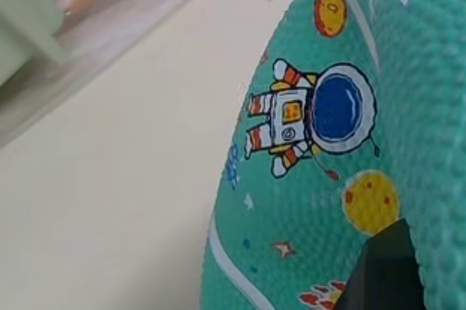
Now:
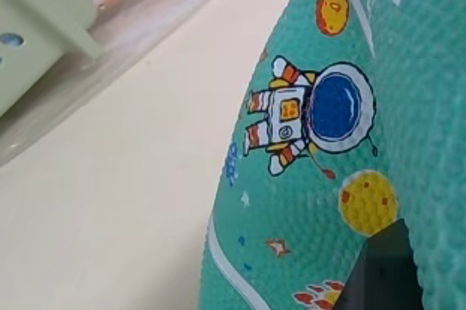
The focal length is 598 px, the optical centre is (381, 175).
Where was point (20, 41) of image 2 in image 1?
out of view
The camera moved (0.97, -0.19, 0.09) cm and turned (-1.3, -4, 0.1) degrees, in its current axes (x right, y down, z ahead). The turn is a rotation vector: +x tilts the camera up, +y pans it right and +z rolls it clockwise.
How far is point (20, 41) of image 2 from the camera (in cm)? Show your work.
Match in image 1: out of view, so can't triangulate
Estimated depth ≈ 33.8 cm
